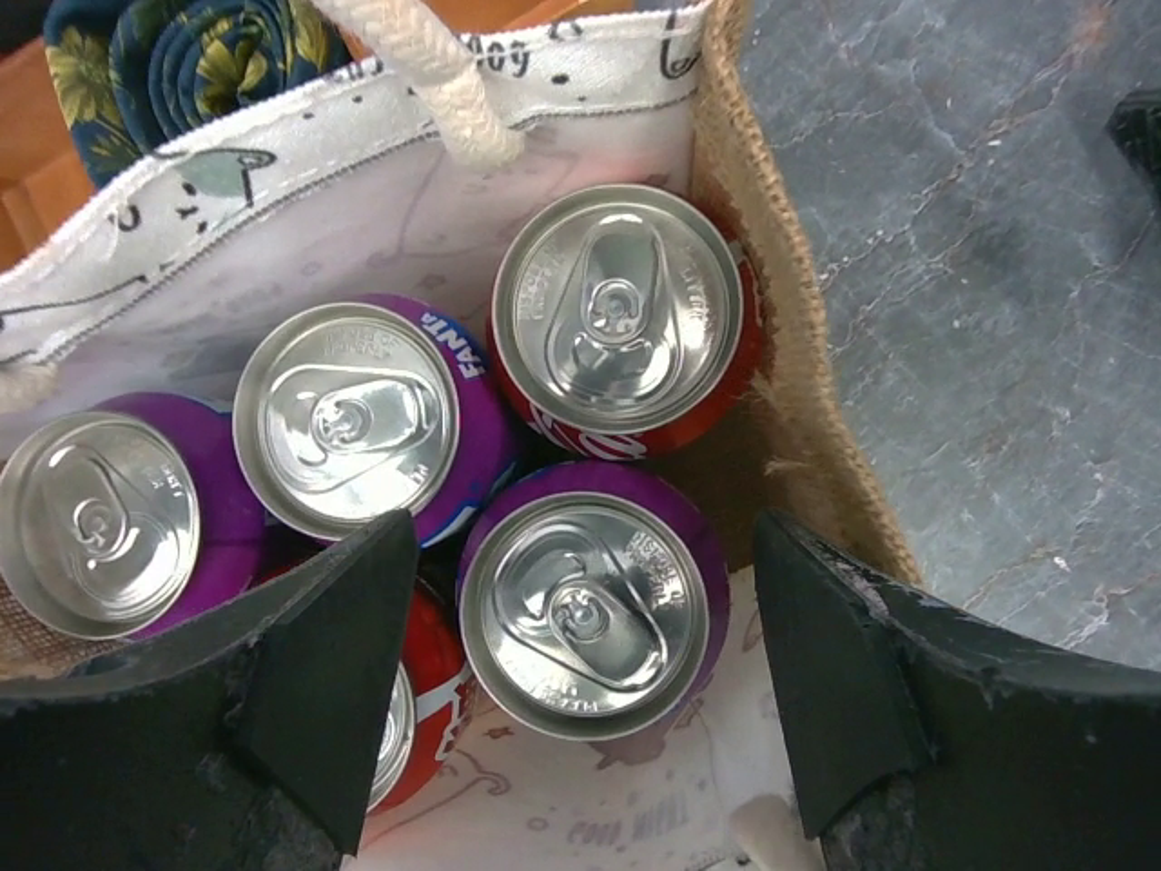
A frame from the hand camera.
- How wide is the purple beverage can at pixel <594, 579> where the fingers would close on it?
- My estimate is 0.059 m.
- In this image, is the red can at pixel <626, 336> narrower than 0.04 m?
- no
- What's the straight distance from the bag at pixel <376, 176> over to the red can at pixel <626, 336>?
- Estimated: 0.062 m.
- Distance of the red can at pixel <626, 336> from the lens?
- Somewhere near 0.151 m.
